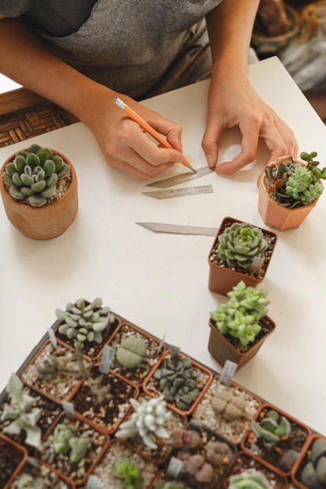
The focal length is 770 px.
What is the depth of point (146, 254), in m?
0.944
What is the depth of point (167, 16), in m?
1.003
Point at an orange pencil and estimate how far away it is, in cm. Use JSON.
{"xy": [148, 128], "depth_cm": 96.4}
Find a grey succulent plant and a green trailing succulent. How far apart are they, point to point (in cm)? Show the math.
Grey succulent plant: at (85, 320), depth ≈ 82.6 cm
Green trailing succulent: at (241, 313), depth ≈ 80.0 cm
Offset in the image plane ≈ 16.5 cm
Depth offset = 82.6 − 80.0 = 2.6 cm
Total distance = √(offset in the image plane² + depth offset²) = √(16.5² + 2.6²) = 16.7 cm
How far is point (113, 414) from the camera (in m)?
0.800
